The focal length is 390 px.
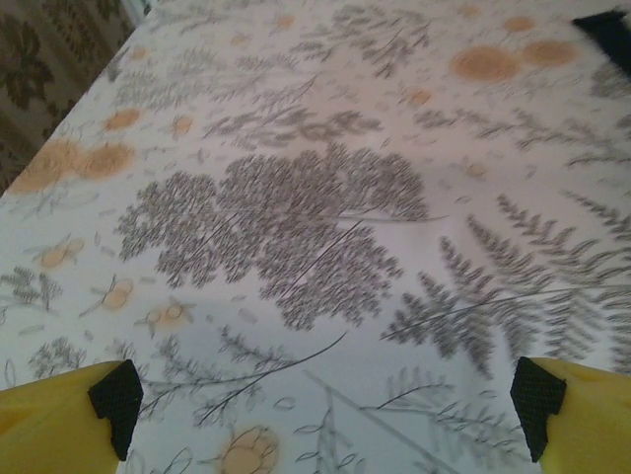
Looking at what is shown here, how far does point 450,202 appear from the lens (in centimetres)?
18.1

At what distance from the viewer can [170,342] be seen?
0.516 ft

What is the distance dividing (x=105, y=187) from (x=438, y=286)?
0.186 metres

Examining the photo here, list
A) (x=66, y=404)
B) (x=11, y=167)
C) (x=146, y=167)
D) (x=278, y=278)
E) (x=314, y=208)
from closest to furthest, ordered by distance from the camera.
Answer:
1. (x=66, y=404)
2. (x=278, y=278)
3. (x=314, y=208)
4. (x=146, y=167)
5. (x=11, y=167)

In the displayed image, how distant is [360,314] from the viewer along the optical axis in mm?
155

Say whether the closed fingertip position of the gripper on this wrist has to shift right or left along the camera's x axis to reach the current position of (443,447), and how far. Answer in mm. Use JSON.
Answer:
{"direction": "right", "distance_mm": 39}

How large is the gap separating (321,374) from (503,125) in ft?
0.532

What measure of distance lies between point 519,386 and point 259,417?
0.087 m

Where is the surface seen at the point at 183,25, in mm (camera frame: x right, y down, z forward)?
(-114, -178, 320)

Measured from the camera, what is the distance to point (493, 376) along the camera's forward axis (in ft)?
0.444

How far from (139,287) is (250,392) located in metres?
0.074

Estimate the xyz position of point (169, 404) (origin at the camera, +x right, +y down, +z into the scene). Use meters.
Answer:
(-0.056, 0.062, 0.143)

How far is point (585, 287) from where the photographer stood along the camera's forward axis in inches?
5.90

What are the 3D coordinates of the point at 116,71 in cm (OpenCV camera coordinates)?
(-15.3, -12.6, 28.9)

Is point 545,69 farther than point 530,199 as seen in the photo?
Yes

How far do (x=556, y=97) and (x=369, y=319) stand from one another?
17.2cm

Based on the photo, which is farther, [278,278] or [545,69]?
[545,69]

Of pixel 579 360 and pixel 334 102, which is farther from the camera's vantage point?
pixel 334 102

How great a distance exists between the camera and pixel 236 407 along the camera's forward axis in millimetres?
139

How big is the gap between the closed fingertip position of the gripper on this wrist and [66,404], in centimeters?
5.4

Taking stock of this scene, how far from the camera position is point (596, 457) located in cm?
6.7

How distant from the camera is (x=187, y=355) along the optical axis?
15.3 centimetres

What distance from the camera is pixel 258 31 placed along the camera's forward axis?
0.298m

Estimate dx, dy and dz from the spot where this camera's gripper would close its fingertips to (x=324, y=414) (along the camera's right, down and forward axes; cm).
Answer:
(0.0, 2.8, 4.1)

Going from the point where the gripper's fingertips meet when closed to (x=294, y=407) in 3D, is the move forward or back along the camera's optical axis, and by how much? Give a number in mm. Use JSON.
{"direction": "forward", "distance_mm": 44}

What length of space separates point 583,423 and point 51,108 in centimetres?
39.7

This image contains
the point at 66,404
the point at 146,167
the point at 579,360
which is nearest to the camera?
the point at 66,404
